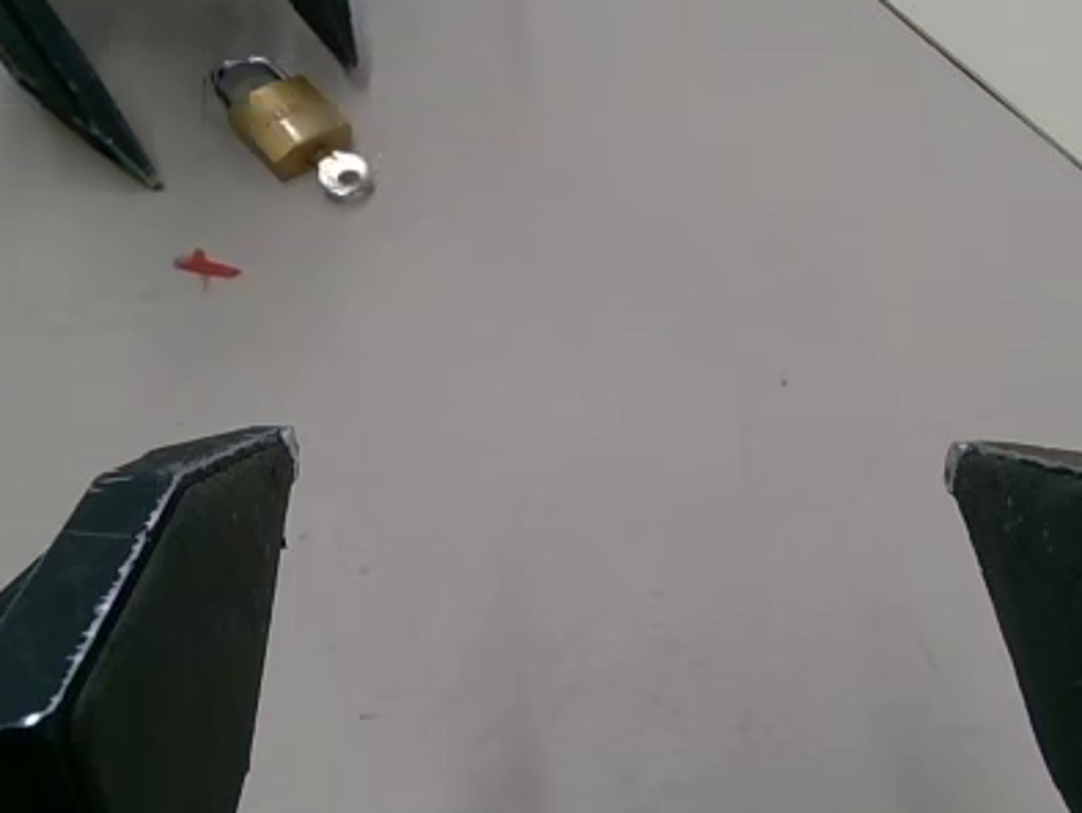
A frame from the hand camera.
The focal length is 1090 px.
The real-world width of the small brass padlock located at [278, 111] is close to 22 millimeters.
